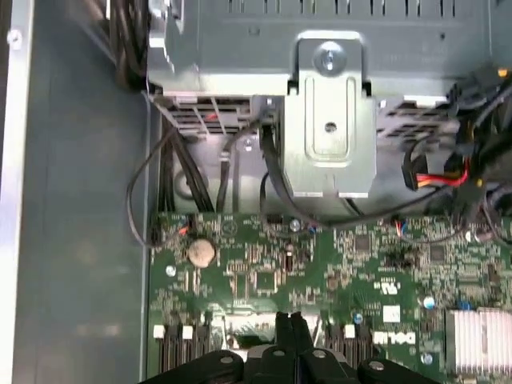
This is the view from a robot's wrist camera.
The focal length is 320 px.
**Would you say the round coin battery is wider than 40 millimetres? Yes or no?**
no

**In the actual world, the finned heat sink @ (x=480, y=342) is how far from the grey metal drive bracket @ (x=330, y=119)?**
Estimated: 210 millimetres.

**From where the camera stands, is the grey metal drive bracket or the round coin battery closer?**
The grey metal drive bracket is closer to the camera.

